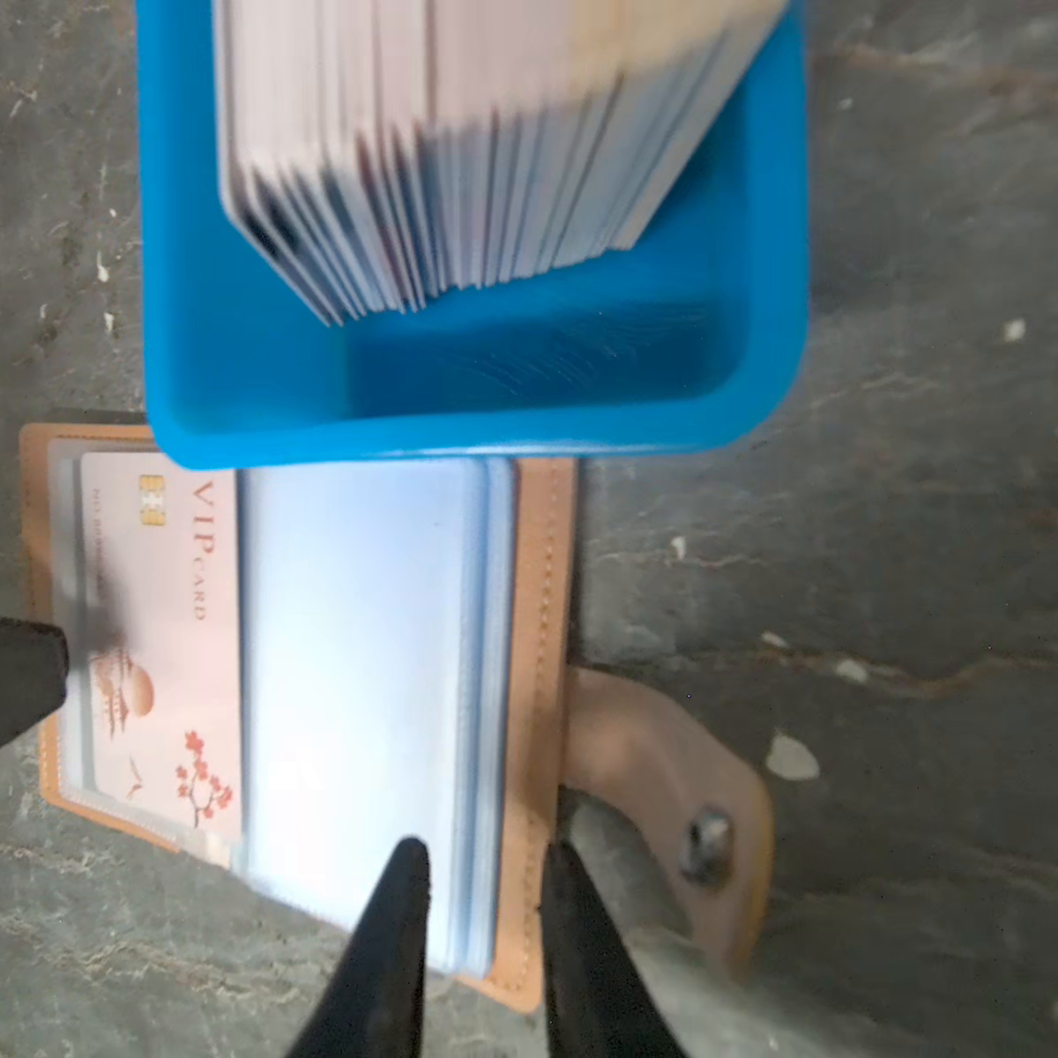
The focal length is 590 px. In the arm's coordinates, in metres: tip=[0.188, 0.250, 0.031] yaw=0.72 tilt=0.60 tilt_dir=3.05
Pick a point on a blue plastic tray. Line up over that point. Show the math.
Blue plastic tray: at (643, 350)
Where the gripper would land: (541, 810)
Error right in the picture ≈ 0.017 m
Error up in the picture ≈ 0.080 m
Picture right, in the arm's axes = (cos(yaw), sin(yaw)) = (cos(0.72), sin(0.72)) = (0.752, 0.659)
Picture up, in the arm's axes = (-sin(yaw), cos(yaw)) = (-0.659, 0.752)
Move = error right × picture right + error up × picture up = 0.017 × (0.752, 0.659) + 0.080 × (-0.659, 0.752) = (-0.040, 0.071) m
Goal = tip + move = (0.188, 0.250) + (-0.040, 0.071) = (0.148, 0.321) m
Distance to move = √((-0.040)² + 0.071²) = 0.081 m
Lined up already (within 0.02 m)? 0.081 ≥ 0.02, so no
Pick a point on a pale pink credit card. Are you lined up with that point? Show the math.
Pale pink credit card: at (161, 578)
Where the gripper would land: (541, 810)
Error right in the picture ≈ -0.097 m
Error up in the picture ≈ 0.036 m
Picture right, in the arm's axes = (cos(yaw), sin(yaw)) = (cos(0.72), sin(0.72)) = (0.752, 0.659)
Picture up, in the arm's axes = (-sin(yaw), cos(yaw)) = (-0.659, 0.752)
Move = error right × picture right + error up × picture up = -0.097 × (0.752, 0.659) + 0.036 × (-0.659, 0.752) = (-0.097, -0.037) m
Goal = tip + move = (0.188, 0.250) + (-0.097, -0.037) = (0.091, 0.213) m
Distance to move = √((-0.097)² + (-0.037)²) = 0.104 m
Lined up (within 0.02 m)? 0.104 ≥ 0.02, so no
